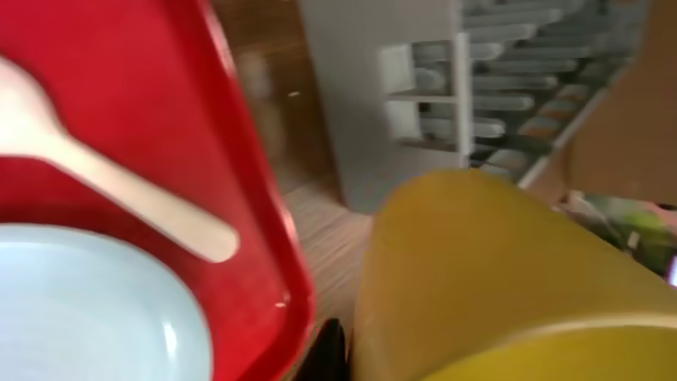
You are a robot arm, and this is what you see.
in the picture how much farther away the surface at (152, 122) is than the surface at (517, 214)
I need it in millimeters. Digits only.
118
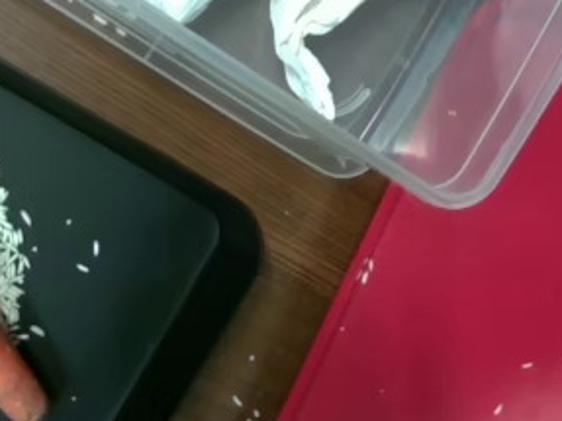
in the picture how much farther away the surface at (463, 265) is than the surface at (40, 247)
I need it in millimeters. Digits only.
63
